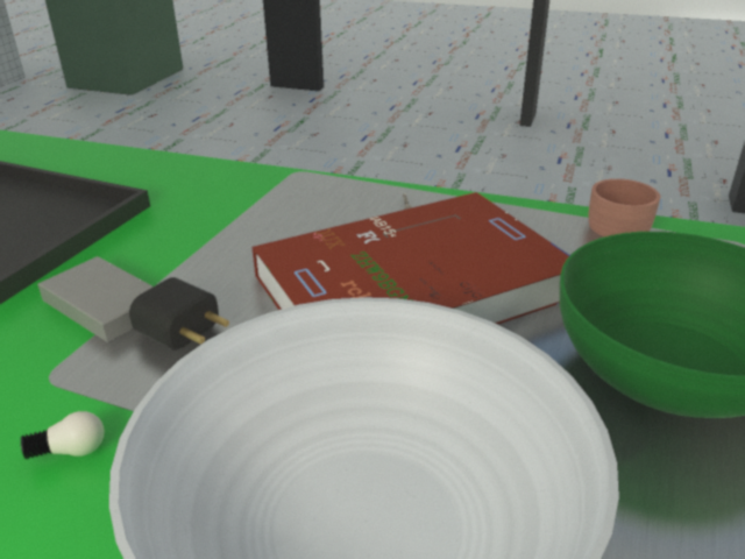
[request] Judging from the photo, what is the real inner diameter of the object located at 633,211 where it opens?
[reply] 1.7 inches
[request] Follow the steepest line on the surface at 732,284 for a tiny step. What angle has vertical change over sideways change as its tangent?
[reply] 66°
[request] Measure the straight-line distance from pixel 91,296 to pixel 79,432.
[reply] 4.8 inches
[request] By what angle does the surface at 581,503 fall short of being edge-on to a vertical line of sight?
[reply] 30°
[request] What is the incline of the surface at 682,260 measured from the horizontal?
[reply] 75°
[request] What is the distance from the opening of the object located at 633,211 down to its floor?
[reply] 1.0 inches
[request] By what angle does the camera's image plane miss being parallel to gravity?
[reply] 33°
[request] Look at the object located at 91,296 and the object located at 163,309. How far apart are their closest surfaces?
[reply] 0.2 inches
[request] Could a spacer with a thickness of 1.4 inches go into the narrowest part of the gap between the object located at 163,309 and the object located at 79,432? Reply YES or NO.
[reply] YES
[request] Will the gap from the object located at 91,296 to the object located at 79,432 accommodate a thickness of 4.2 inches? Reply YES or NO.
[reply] NO
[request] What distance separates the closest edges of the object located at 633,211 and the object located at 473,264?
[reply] 2.6 inches
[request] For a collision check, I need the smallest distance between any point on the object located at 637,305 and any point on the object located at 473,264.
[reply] 0.7 inches
